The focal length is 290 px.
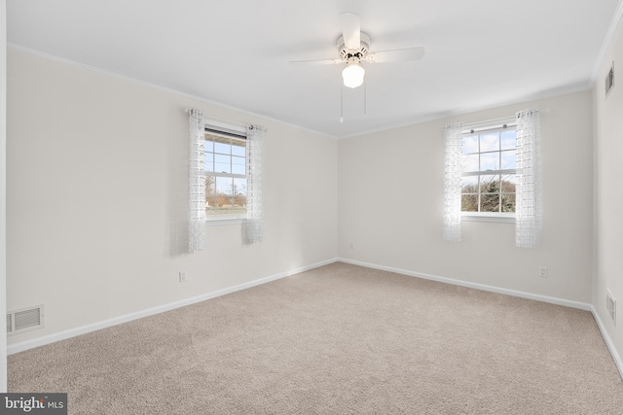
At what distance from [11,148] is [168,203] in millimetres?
1291

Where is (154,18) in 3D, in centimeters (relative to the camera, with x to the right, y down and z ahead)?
(-108, -129, 198)

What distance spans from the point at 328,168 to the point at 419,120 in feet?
5.73

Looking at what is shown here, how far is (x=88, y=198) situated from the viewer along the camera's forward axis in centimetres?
266

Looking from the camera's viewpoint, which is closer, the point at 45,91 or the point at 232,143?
the point at 45,91

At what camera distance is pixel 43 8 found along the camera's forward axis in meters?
1.87

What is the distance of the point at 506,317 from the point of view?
9.79ft

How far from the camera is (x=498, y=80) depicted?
9.71 ft

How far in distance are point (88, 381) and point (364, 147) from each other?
4.58m

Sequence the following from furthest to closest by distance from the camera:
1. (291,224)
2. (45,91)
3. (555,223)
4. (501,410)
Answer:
(291,224) → (555,223) → (45,91) → (501,410)

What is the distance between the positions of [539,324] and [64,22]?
15.4ft

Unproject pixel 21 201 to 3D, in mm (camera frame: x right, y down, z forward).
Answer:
(-2313, -47, 2312)

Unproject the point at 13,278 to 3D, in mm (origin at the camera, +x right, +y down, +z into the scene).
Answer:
(-2357, 561, 2287)

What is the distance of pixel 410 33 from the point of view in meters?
2.14

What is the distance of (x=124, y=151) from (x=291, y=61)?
1.87m

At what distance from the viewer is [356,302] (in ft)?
11.3

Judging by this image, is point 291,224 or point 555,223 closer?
point 555,223

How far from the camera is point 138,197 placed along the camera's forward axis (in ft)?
9.79

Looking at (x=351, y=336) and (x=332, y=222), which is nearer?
(x=351, y=336)

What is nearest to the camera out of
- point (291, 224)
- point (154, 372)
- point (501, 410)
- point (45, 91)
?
point (501, 410)

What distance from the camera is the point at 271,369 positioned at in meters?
2.08

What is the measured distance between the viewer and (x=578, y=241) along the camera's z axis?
3201 millimetres

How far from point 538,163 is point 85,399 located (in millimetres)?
4625
